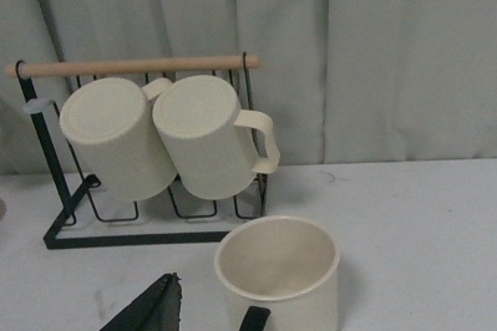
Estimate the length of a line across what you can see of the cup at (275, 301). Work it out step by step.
Physical size ~ 7.8 cm
Opposite edges: (229, 311), (336, 289)
Size in the image = sqrt((336 - 229)**2 + (311 - 289)**2) = 109 px
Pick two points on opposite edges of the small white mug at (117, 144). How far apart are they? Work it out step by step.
Physical size ~ 11.7 cm
Opposite edges: (114, 77), (121, 197)
Size in the image = sqrt((121 - 114)**2 + (197 - 77)**2) = 120 px
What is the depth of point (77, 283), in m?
0.467
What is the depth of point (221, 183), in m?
0.467
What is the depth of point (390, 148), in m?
0.621
